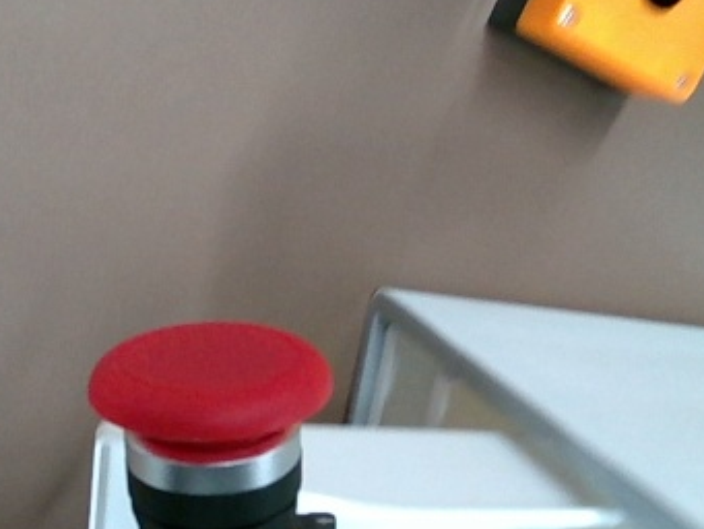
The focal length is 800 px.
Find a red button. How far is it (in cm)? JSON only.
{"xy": [215, 391], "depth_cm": 12.6}
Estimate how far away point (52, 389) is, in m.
0.396
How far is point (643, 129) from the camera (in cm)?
41.6
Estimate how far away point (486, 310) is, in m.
0.405
